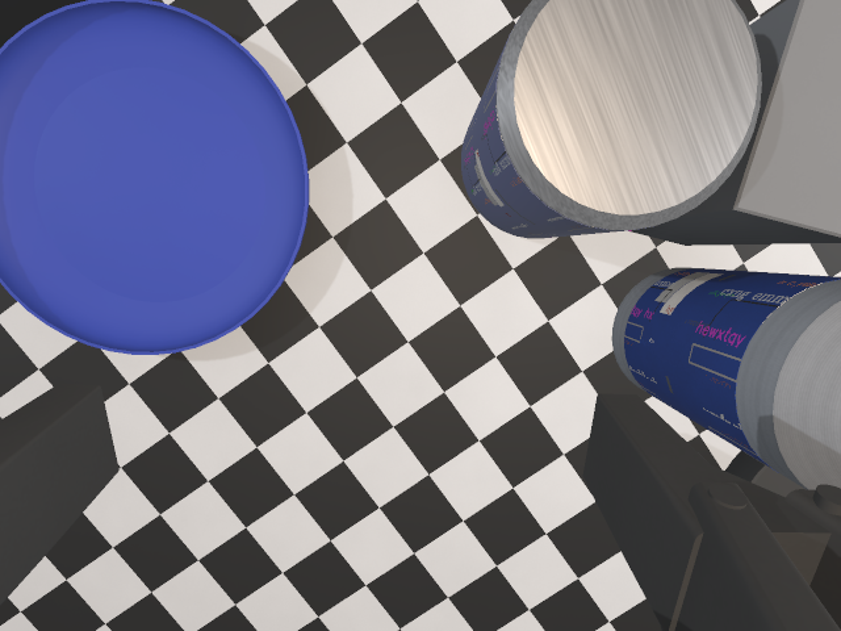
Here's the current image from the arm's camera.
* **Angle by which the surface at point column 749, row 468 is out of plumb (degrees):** 10°
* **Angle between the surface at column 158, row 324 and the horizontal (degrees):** 18°
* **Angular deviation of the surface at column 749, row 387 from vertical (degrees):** 0°
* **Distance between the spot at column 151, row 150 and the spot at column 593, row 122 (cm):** 21cm
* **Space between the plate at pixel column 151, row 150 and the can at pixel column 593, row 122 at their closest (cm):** 7cm
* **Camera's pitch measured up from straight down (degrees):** 8°
